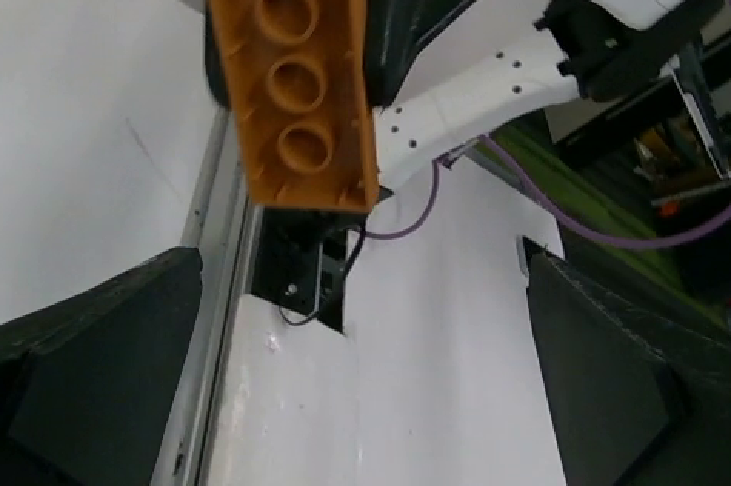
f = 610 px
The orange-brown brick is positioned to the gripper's left.
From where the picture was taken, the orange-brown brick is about 13.3 centimeters away.
